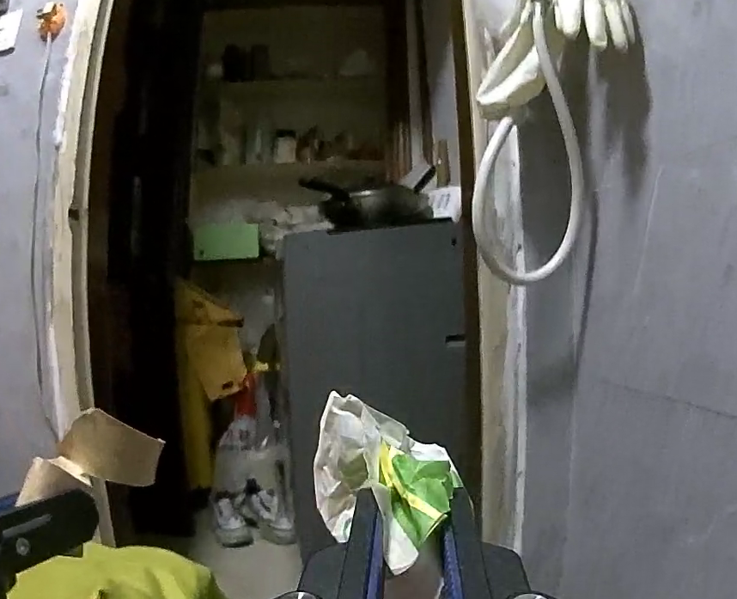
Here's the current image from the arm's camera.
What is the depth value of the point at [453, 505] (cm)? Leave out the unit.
10.6
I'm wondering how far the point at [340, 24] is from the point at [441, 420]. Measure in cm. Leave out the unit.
178.1
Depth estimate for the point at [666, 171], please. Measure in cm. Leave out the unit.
56.2
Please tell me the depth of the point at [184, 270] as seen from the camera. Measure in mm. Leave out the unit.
1802
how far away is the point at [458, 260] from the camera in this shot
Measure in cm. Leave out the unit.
121.8
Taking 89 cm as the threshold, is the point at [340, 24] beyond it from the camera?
Yes
